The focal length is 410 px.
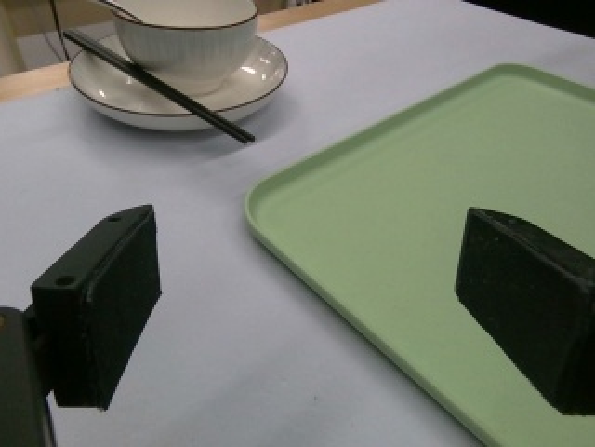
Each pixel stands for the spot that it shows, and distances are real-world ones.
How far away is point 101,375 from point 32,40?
1802 millimetres

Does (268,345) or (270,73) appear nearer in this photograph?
(268,345)

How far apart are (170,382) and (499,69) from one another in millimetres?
437

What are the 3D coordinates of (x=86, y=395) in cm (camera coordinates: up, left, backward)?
(-3.0, 3.7, -6.8)

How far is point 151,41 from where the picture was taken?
286 mm

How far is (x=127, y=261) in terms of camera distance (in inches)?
3.15

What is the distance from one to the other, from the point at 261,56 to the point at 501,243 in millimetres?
332

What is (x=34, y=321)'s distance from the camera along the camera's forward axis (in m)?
0.067

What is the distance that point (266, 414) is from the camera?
0.169 metres

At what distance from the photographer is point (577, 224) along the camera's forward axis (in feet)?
0.908

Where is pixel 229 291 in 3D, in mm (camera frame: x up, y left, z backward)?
(-36, 36, -212)

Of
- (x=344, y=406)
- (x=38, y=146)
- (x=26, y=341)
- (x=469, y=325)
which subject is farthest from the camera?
(x=38, y=146)

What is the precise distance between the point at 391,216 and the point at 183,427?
0.169m

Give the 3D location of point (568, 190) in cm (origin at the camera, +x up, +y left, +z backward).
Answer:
(2.3, -19.4, -30.3)

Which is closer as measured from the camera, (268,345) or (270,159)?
(268,345)

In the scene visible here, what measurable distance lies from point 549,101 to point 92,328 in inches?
18.31

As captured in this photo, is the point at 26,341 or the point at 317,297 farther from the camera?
the point at 317,297

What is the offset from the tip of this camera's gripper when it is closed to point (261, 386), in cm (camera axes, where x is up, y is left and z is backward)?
(-7.0, 1.8, -6.5)

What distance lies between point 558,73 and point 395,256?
0.378 meters

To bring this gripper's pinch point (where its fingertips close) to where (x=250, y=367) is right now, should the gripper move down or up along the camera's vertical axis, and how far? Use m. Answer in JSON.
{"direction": "down", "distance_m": 0.064}

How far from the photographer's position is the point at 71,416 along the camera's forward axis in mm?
158

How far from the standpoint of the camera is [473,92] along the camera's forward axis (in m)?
0.407

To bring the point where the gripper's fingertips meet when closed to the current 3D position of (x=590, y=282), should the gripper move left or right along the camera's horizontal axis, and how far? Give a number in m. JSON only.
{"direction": "right", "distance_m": 0.047}

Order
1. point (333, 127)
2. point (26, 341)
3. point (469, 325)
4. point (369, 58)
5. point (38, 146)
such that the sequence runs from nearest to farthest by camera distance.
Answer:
1. point (26, 341)
2. point (469, 325)
3. point (38, 146)
4. point (333, 127)
5. point (369, 58)

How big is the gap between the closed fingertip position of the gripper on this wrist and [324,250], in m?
0.123

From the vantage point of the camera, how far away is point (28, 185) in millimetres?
255

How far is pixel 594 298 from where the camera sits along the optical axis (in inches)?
2.70
